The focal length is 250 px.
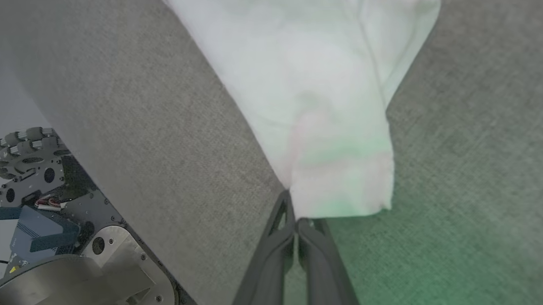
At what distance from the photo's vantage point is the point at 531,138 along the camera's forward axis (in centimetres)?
7.9

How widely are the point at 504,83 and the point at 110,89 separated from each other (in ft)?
0.610

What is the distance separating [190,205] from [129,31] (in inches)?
3.96

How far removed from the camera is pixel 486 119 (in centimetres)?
8.4

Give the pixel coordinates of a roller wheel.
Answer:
(22, 151)

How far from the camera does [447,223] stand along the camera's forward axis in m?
0.090

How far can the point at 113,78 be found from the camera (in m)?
0.145

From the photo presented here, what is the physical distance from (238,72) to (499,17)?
0.102 meters

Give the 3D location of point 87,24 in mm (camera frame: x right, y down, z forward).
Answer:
(-108, -75, 150)

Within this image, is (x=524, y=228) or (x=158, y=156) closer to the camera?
(x=524, y=228)

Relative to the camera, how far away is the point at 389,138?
0.098 meters

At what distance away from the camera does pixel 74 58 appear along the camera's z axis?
0.507 ft

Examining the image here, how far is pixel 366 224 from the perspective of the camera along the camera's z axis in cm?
10.2

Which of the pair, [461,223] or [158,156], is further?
[158,156]

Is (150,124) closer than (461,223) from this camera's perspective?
No

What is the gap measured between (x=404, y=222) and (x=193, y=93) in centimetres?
11.3

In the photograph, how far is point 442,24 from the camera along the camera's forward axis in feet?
0.294

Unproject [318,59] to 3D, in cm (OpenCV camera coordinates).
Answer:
(2.0, -4.0, 10.5)
